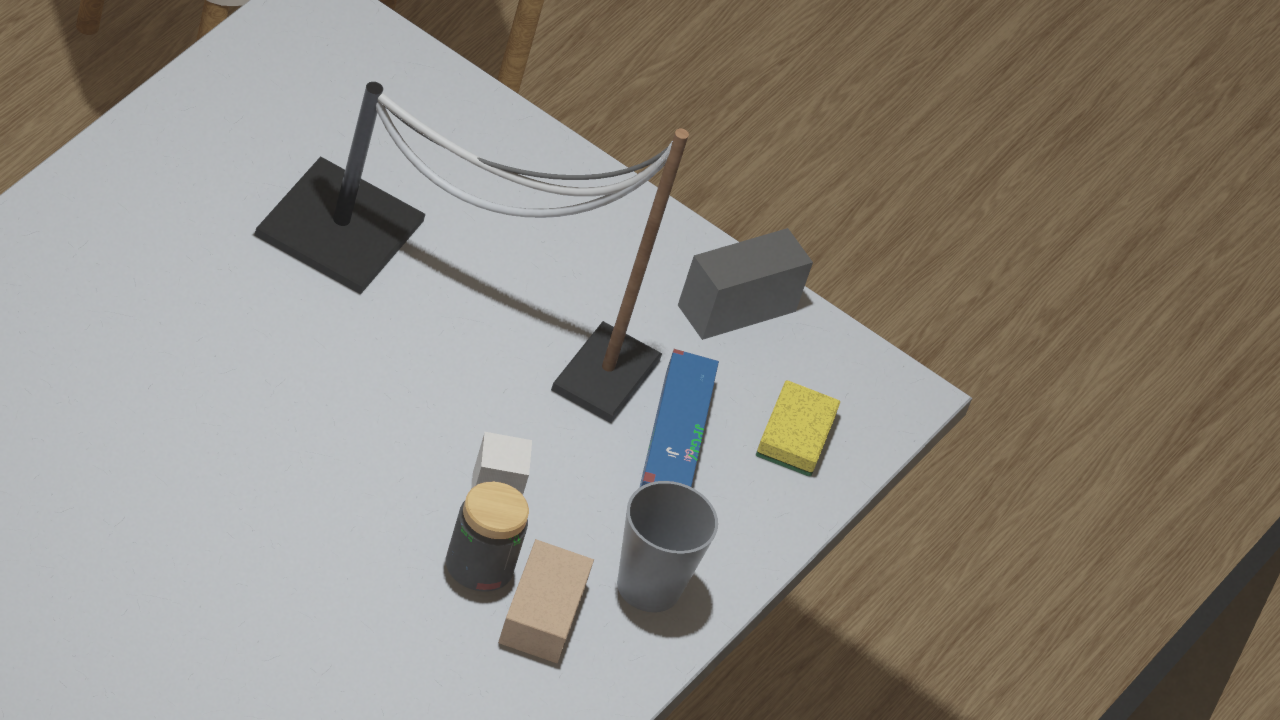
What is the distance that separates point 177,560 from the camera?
487.3 cm

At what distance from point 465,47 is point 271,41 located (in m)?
1.060

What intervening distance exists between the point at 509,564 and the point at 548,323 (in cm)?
36.0

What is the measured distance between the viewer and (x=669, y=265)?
526.8 cm

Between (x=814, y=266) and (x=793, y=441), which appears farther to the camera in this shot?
(x=814, y=266)

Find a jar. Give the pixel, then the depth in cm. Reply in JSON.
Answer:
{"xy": [488, 536], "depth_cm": 486.5}

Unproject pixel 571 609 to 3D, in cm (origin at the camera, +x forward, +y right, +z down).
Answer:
(488.5, -6.5, 23.6)

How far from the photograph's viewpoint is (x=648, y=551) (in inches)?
192.06

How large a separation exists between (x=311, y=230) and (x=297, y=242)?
23mm

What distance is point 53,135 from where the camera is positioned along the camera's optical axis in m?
6.156

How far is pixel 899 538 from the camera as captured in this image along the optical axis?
19.742ft

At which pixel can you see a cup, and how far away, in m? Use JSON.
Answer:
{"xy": [663, 543], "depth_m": 4.975}

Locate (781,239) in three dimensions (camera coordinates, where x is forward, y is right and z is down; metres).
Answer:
(5.220, 0.143, -0.122)

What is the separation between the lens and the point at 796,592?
19.449 ft

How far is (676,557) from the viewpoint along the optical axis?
191.98 inches

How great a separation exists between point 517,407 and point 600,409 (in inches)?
3.23

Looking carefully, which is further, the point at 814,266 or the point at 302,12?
the point at 814,266

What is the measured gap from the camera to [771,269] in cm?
518.9
